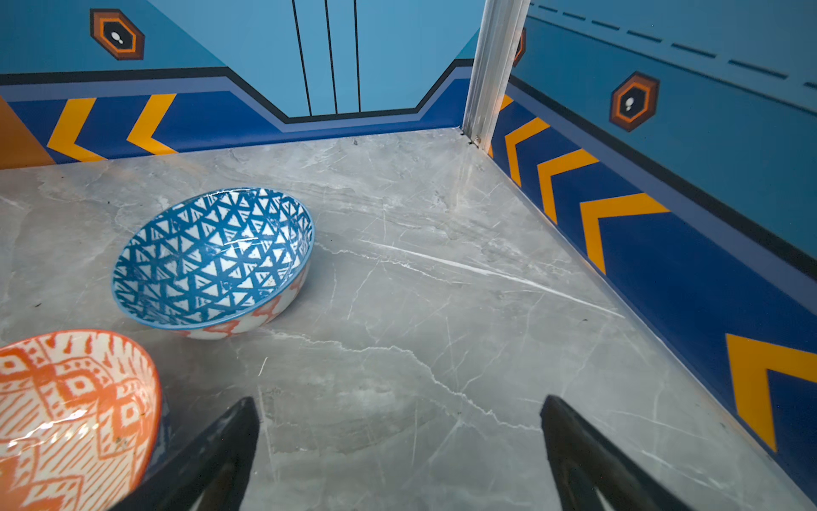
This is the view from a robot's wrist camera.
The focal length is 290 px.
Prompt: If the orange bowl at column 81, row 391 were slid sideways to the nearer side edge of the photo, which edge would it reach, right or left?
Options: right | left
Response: left

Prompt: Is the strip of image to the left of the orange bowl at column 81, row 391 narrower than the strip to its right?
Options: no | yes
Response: yes

